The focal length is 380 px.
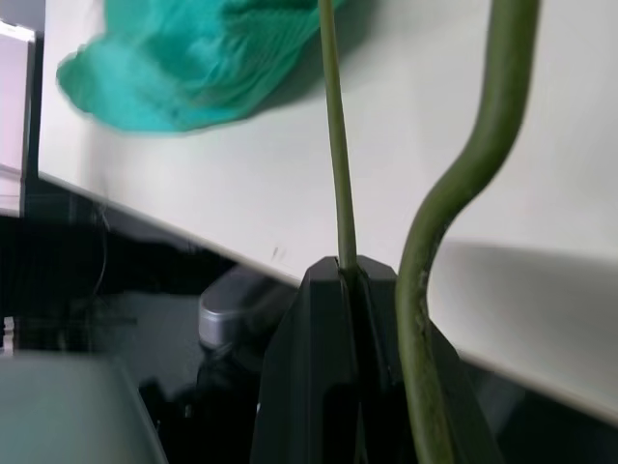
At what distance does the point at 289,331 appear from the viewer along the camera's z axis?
0.07m

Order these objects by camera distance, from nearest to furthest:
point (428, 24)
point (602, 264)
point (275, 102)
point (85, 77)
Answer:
point (602, 264)
point (428, 24)
point (275, 102)
point (85, 77)

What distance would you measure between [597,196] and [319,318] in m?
0.09

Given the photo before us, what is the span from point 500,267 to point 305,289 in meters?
0.07

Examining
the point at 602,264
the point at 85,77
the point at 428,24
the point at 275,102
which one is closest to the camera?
the point at 602,264

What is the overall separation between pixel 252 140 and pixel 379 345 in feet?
0.52

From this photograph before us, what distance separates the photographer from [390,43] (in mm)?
144

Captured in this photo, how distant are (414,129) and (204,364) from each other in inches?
14.48

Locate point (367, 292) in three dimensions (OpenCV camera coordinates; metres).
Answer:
(0.012, 0.011, 0.072)

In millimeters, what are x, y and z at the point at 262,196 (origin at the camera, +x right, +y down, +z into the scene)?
(-22, -18, 197)

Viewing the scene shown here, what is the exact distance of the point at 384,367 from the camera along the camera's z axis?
0.06 m

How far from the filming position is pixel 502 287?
11.3cm

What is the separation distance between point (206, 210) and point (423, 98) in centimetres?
15.1

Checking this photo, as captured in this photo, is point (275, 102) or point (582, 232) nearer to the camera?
point (582, 232)

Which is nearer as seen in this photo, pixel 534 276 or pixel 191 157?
pixel 534 276

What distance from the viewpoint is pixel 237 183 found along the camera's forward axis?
212 mm

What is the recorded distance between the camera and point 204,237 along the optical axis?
0.25 m

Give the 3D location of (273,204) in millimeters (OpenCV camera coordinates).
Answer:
(-16, -14, 191)

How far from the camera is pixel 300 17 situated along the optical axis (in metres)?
0.15

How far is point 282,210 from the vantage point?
18.7cm

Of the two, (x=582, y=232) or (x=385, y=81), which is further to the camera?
(x=385, y=81)

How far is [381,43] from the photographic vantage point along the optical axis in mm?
147

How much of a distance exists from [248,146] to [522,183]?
135mm
